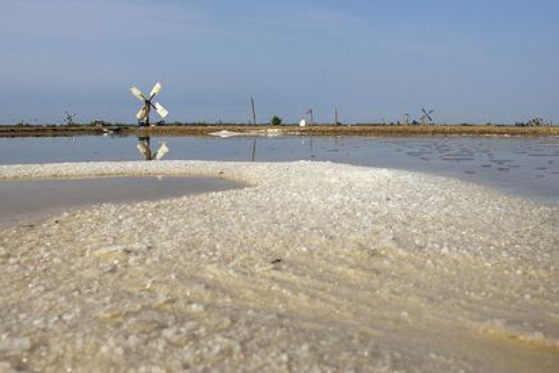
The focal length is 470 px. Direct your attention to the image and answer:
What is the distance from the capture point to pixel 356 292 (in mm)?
4084

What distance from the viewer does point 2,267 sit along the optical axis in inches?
183

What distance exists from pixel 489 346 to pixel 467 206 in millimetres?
4927

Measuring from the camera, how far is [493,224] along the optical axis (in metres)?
6.45

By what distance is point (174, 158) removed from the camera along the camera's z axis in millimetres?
23785

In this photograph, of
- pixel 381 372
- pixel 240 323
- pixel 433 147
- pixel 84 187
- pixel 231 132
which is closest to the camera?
pixel 381 372

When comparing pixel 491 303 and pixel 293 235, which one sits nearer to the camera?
pixel 491 303

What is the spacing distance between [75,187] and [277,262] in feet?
30.0

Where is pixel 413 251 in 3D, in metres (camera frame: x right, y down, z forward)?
(1.48, 0.73, 5.14)

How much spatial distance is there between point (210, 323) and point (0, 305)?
1753 millimetres

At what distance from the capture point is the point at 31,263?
4.76 meters

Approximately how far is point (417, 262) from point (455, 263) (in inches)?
15.2

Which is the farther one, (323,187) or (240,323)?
(323,187)

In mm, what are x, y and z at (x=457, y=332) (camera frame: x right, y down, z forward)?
(1279, 1057, 3293)

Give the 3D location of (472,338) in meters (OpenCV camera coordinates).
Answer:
(1.35, 1.07, 3.20)

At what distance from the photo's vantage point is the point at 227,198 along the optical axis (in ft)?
28.5

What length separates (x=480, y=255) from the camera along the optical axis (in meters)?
5.00

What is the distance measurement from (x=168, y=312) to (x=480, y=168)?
13.9 metres

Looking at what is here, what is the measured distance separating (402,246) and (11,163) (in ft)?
67.9

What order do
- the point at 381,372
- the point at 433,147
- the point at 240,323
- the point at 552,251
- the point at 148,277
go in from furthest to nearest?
the point at 433,147 → the point at 552,251 → the point at 148,277 → the point at 240,323 → the point at 381,372

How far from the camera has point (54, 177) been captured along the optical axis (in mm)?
15004

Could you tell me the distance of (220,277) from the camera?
4375mm

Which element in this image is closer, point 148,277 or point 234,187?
point 148,277
